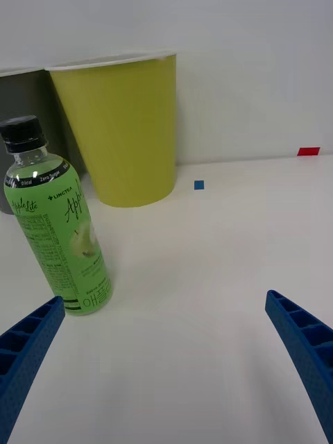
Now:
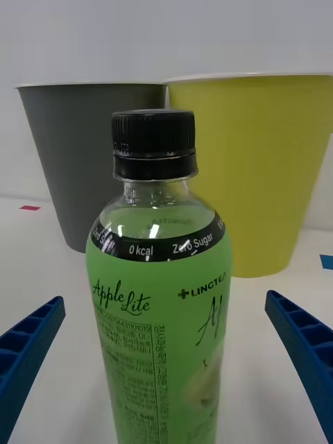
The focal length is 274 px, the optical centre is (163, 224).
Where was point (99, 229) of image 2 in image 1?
[8, 179]
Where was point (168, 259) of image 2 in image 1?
[39, 184]
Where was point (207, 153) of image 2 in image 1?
[88, 121]
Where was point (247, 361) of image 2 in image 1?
[135, 251]
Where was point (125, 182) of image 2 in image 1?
[14, 154]
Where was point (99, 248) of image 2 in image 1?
[10, 187]
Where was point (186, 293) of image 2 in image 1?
[51, 197]
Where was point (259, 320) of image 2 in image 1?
[145, 228]
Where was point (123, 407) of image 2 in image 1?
[46, 265]
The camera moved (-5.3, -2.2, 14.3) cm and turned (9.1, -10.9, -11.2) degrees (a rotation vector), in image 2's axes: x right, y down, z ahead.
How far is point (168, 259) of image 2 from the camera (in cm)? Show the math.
Same point in image 1: (39, 184)
Lens distortion: small
Without the rotation = (39, 184) rotated by (-9.1, 10.9, 11.2) degrees = (104, 212)
Disparity in x = 104 - 168 = -64 px
Pixels from centre = 104 - 163 = -59 px
Depth = (focal length · move right - pixels from centre · move ahead) / disparity = (274 · (-5.3) - (-59) · 14.3) / (-64) = (-1452.2 - (-843.7)) / (-64) = -608.5 / (-64) = 9.5 cm
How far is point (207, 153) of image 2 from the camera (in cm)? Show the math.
Same point in image 1: (88, 121)
Lens distortion: small
Without the rotation = (88, 121) rotated by (-9.1, 10.9, 11.2) degrees = (159, 163)
Disparity in x = 159 - 207 = -48 px
Pixels from centre = 159 - 163 = -4 px
Depth = (focal length · move right - pixels from centre · move ahead) / disparity = (274 · (-5.3) - (-4) · 14.3) / (-48) = (-1452.2 - (-57.2)) / (-48) = -1395 / (-48) = 29.1 cm
